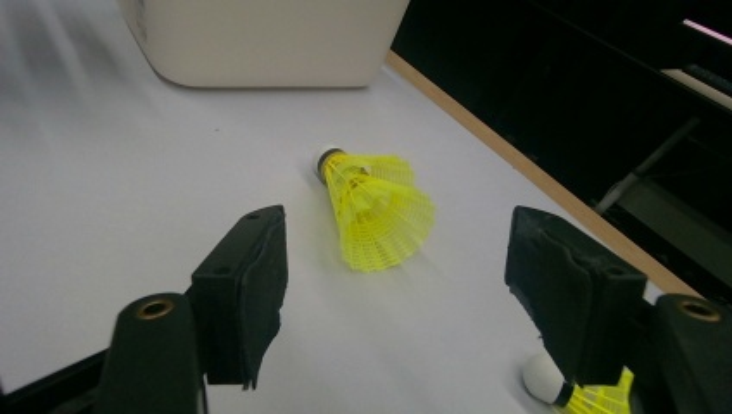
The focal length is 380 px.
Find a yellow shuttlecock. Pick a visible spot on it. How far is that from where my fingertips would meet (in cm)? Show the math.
Where the fingertips would meet: at (395, 228), depth ≈ 11.2 cm
Yellow shuttlecock: at (382, 209), depth ≈ 26.3 cm
Forward = object depth - fingertip depth = 26.3 - 11.2 = 15.1 cm
Right of the fingertips ≈ 0.3 cm
Down from the fingertips ≈ -0.5 cm
Total distance = sqrt(forward^2 + right^2 + down^2) = sqrt(15.1^2 + 0.3^2 + (-0.5)^2) = 15.1 cm
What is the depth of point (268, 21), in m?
0.311
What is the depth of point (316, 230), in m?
0.260
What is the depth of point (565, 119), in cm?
151.3
